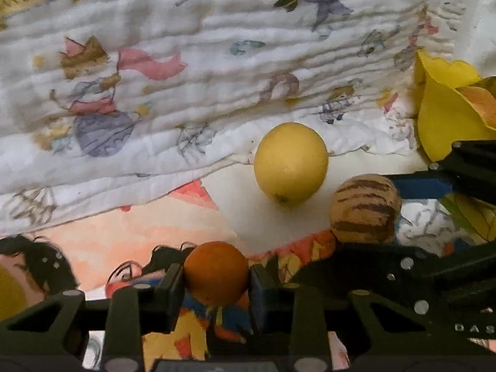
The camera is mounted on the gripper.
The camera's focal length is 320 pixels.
- Is the width of the lemon located at <291, 158> greater than 3.8 cm? Write 1 for yes and 0 for no.
- 1
- For the lemon located at <291, 158> to end up at the small orange fruit located at <216, 270>, does it shift right or left?
- Left
- To move the striped brown fruit located at <366, 205> onto the spot where the lemon located at <291, 158> is, which way and how far in camera left/right, up/down and forward/back?
- Left by 3 cm, up by 3 cm and forward by 4 cm
- If the robot picked up the small orange fruit located at <216, 270> and carried it to the lemon located at <291, 158>, would that object end up farther from the camera or closer to it than where it started?
- Farther
- Where is the striped brown fruit located at <366, 205> vertically in the frame compared to the small orange fruit located at <216, 270>, up or down?
- Up
